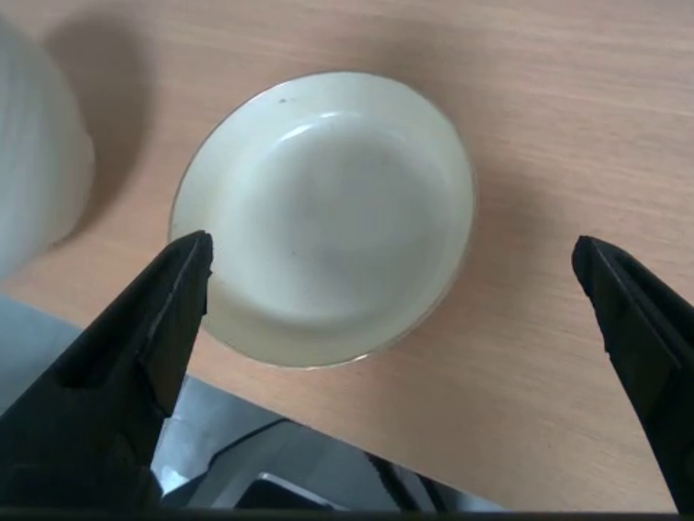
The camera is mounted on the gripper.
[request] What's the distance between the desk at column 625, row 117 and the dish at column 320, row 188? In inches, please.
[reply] 6.5 in
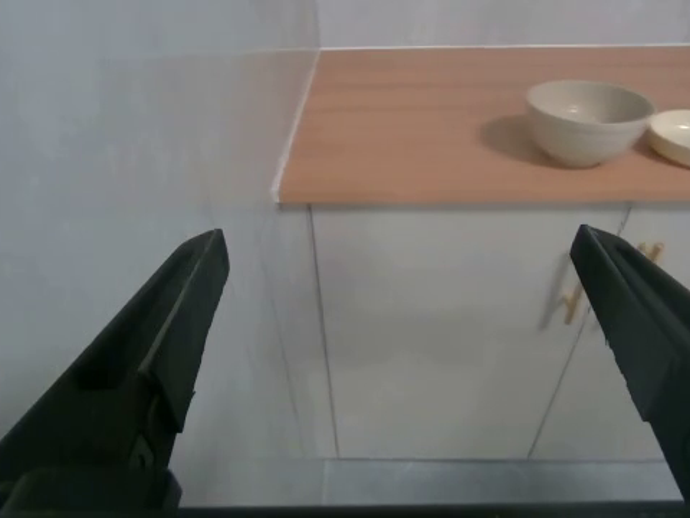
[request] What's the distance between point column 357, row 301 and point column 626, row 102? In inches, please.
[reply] 17.2 in
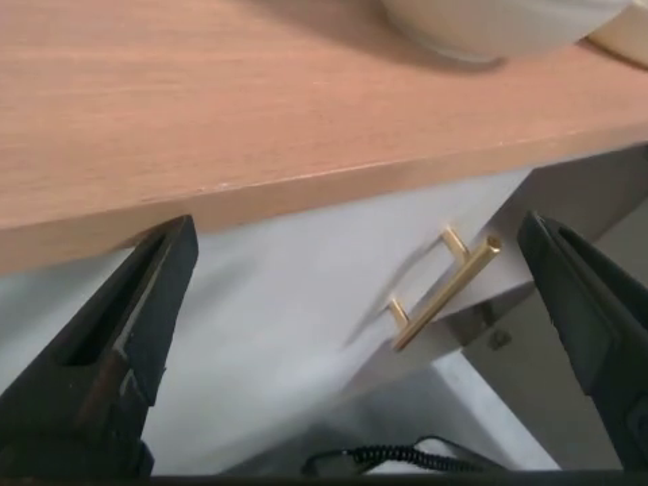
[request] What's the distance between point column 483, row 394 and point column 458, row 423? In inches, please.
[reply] 4.2 in
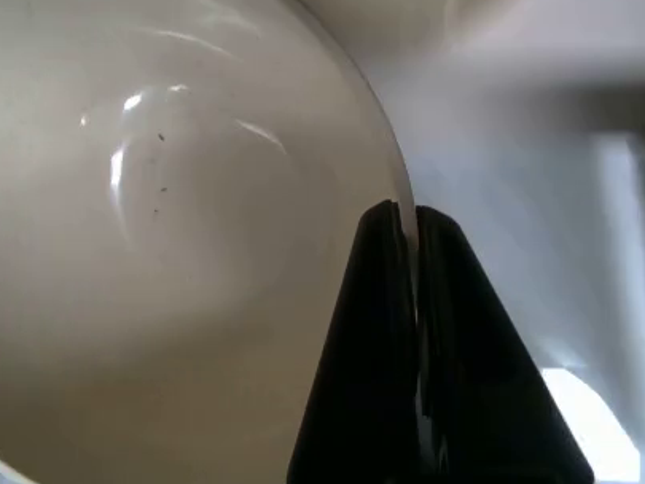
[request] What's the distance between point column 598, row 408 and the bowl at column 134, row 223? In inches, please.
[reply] 24.2 in
